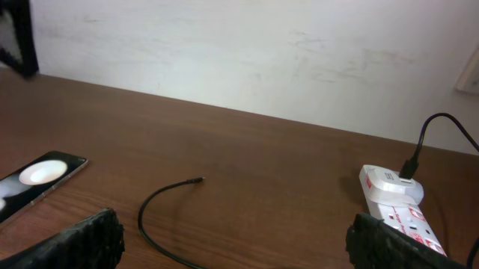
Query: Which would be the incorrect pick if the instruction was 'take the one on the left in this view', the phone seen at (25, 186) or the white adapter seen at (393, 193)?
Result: the white adapter
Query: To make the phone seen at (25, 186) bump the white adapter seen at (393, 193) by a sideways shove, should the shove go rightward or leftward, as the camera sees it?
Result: rightward
